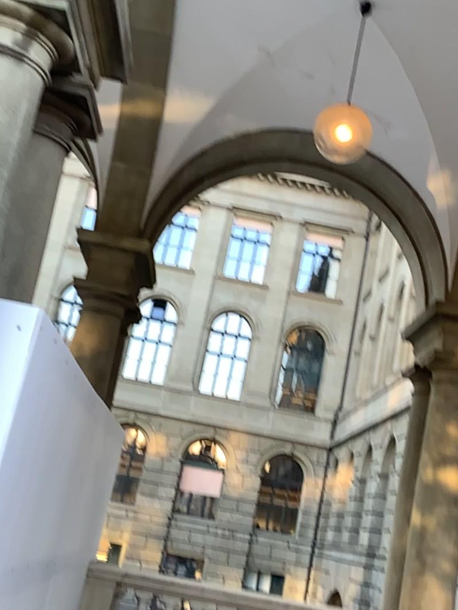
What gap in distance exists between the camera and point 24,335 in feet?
11.5

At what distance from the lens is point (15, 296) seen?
3.80 meters

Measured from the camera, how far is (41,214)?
3926mm

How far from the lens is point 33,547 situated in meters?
4.65

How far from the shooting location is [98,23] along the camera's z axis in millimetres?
3766

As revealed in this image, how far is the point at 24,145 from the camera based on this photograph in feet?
12.2

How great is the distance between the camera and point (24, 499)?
4.08 meters
